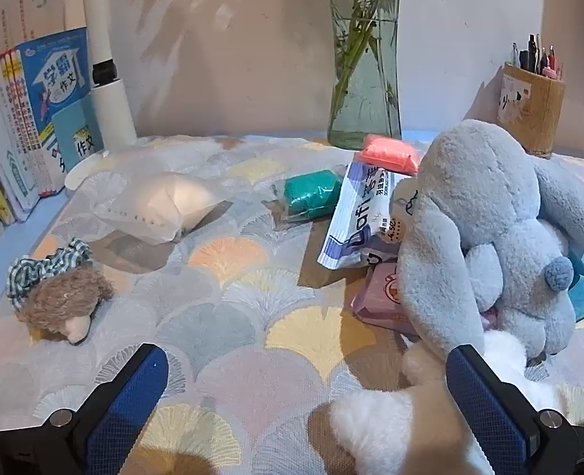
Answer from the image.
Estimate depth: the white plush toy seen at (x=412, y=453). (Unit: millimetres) That's 94 mm.
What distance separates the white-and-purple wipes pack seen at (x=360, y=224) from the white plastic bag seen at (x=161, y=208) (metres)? Just about 0.132 m.
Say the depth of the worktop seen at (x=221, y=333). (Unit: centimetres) It's roughly 17.6 cm from the lens.
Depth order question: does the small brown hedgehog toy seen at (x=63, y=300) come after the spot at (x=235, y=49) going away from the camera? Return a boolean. False
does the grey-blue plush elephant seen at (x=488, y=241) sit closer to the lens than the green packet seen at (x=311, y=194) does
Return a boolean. True
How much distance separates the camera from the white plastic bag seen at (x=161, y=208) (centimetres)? That's 21.6 cm.
